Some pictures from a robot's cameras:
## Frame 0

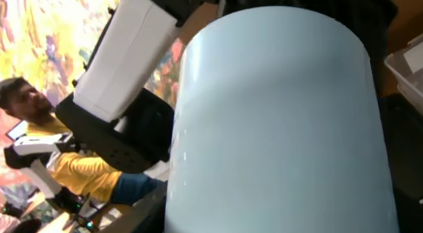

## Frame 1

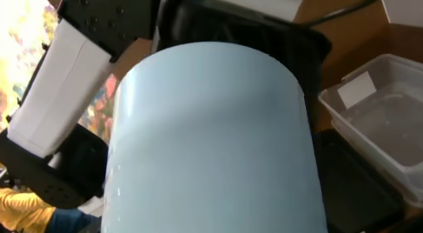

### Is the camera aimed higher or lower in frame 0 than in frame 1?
Lower

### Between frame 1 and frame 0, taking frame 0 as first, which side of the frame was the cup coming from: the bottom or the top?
The top

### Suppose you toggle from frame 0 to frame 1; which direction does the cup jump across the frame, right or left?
Left

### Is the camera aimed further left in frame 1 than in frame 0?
No

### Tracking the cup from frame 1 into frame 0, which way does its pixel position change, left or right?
Right

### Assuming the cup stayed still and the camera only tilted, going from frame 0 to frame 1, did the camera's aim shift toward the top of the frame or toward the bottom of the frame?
Toward the top of the frame

